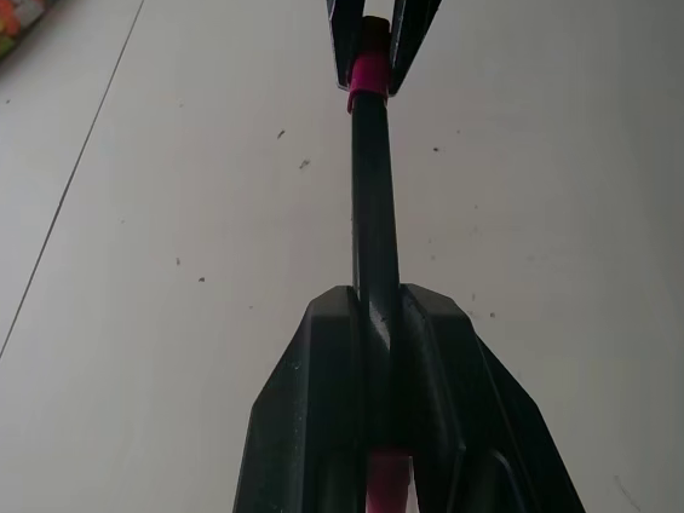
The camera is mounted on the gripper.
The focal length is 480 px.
camera range to pixel (63, 150) = 12.5 in
depth reading for pixel (68, 334) = 9.0 in
depth reading for pixel (230, 327) = 7.9 in
farther from viewpoint pixel (159, 393) vs pixel (93, 203) = pixel (93, 203)
distance between pixel (67, 219) and pixel (159, 393) = 5.6 in
depth of pixel (216, 144) = 10.5 in
pixel (67, 219) depth (from camera) = 10.9 in
